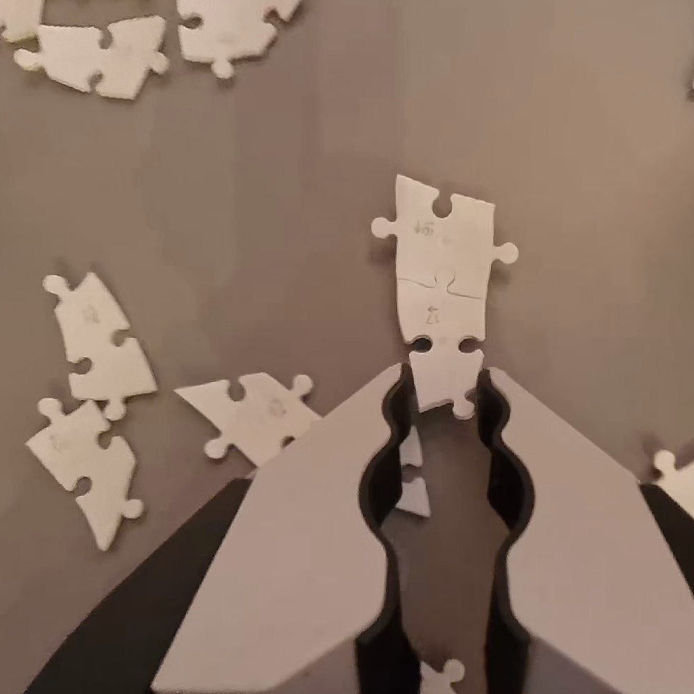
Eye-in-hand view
Guess how far pixel 387,480 is from the lens.

Maybe 10.0 cm.

what is distance of pixel 577,18 to the camera

I'd estimate 17.2 cm.

Checking: how far is pixel 569,393 from my camera right now?

The depth is 15.0 cm.

Please verify whether the lens is less than 10 cm from pixel 168,499.

no

